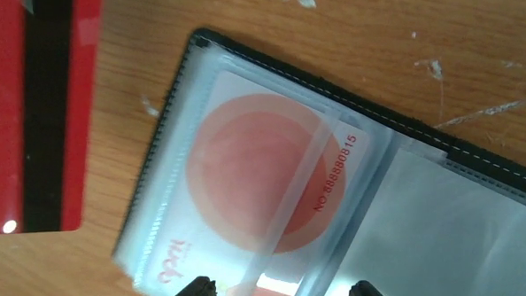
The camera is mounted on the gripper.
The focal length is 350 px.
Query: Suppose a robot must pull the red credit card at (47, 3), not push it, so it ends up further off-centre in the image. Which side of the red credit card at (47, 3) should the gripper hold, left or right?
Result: left
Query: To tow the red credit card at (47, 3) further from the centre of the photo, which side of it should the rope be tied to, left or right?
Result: left
